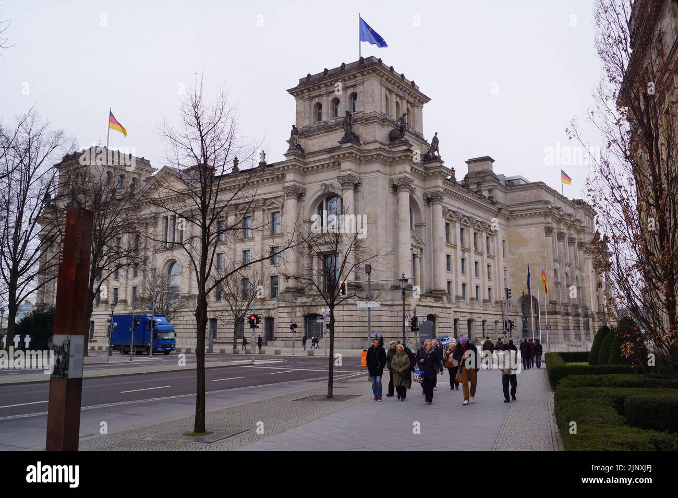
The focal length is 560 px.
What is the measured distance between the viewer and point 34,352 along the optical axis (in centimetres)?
4000

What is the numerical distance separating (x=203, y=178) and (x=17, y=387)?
45.7ft

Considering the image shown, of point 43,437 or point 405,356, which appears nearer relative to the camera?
point 43,437

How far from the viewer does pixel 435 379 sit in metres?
16.1

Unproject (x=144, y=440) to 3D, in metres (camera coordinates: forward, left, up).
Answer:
(10.60, 3.70, -3.64)

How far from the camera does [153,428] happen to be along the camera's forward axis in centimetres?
1202

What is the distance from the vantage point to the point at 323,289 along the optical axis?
4950 centimetres

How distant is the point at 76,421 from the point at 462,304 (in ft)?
211

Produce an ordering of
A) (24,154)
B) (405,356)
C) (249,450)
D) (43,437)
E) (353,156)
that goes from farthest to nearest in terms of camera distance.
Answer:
1. (353,156)
2. (24,154)
3. (405,356)
4. (43,437)
5. (249,450)

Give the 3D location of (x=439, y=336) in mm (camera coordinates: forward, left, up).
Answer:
(55938, -10145, -8834)

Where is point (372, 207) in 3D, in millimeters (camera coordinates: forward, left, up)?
(55531, -3357, 4138)

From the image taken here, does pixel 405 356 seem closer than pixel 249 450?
No

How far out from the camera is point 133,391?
66.4 feet

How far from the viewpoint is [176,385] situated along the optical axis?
2247 cm

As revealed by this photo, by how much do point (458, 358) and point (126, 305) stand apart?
2556 inches

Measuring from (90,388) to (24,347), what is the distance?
88.9ft

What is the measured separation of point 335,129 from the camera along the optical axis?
5950 centimetres

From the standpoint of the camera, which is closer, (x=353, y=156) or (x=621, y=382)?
(x=621, y=382)

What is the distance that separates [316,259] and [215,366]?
2818 centimetres

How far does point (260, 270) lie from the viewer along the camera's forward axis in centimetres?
6131

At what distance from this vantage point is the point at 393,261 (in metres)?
55.6

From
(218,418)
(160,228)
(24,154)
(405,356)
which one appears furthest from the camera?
(160,228)

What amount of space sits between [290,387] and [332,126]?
4253 cm
